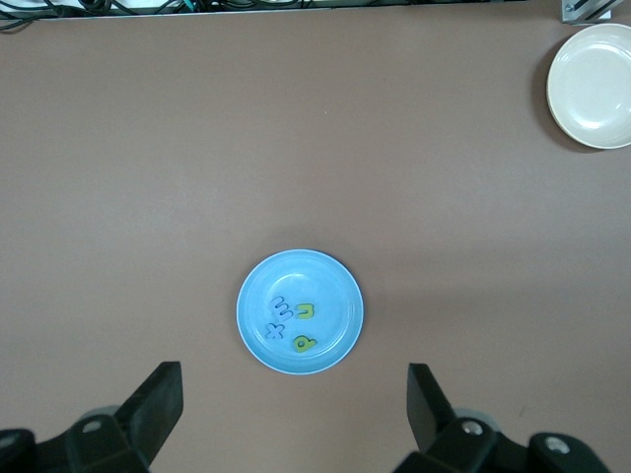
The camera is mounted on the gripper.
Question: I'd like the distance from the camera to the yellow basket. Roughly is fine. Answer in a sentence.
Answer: There isn't a yellow basket in this view.

Question: Where in the image do you see a blue plate, and how far from the camera (in centimeters)?
Answer: [336, 286], 62 centimetres

Question: Locate a cream plate with one point.
Answer: [595, 86]

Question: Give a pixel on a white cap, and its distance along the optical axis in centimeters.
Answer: This photo doesn't show any white cap.

Question: What's the z-distance of pixel [76, 71] from the camera? Roughly is fine. Answer in a sentence.
Answer: It's about 61 centimetres away.

Question: Give me the depth of pixel [480, 445]. Roughly is fine. Answer in a sentence.
Answer: It's about 10 centimetres away.

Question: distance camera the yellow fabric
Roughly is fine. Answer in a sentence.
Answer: I can't tell, because I don't see any yellow fabric.

